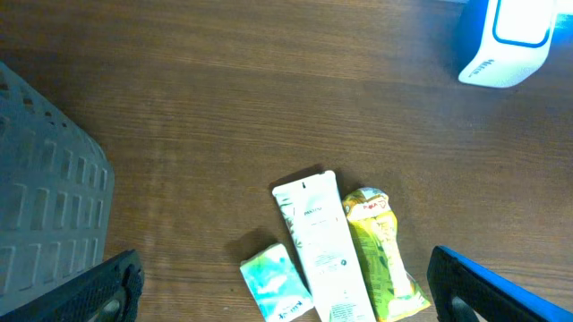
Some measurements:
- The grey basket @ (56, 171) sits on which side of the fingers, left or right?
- Left, that's it.
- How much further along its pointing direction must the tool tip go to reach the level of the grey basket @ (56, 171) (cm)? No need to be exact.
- Approx. 12 centimeters.
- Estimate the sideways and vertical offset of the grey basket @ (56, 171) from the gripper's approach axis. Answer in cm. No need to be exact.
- Go 17 centimeters left and 3 centimeters down.
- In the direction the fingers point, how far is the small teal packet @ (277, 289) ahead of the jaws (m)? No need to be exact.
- About 0.14 meters along the axis.
